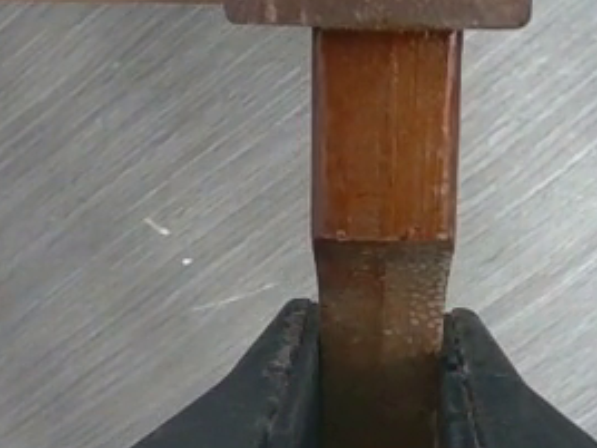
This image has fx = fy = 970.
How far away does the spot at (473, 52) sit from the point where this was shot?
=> around 13.9 in
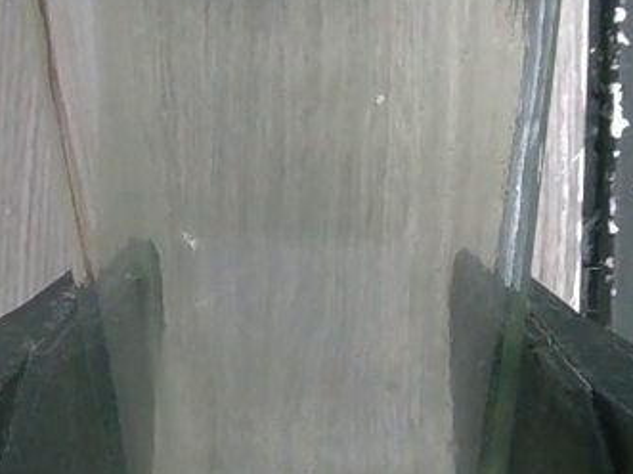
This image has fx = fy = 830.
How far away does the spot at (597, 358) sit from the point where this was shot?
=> around 3.6 in
